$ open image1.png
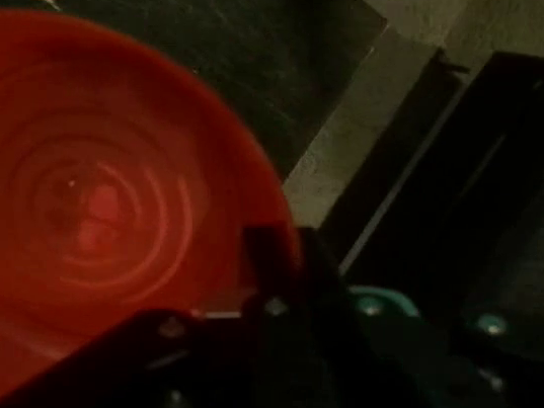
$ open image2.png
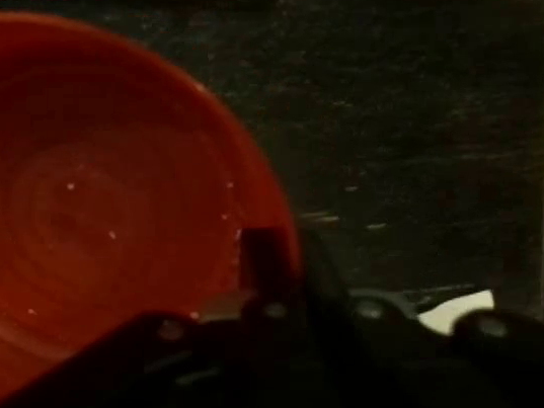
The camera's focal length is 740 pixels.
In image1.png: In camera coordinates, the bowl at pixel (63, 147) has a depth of nineteen centimetres.
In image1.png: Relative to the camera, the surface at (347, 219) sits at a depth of one hundred forty-one centimetres.
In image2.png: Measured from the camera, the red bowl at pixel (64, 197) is twenty centimetres away.
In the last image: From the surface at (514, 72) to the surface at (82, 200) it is fifty centimetres.
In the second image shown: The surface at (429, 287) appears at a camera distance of sixty-four centimetres.
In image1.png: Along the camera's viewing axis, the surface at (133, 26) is seventy-eight centimetres out.
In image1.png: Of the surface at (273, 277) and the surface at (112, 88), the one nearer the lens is the surface at (273, 277).
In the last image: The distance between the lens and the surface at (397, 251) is sixty-two centimetres.
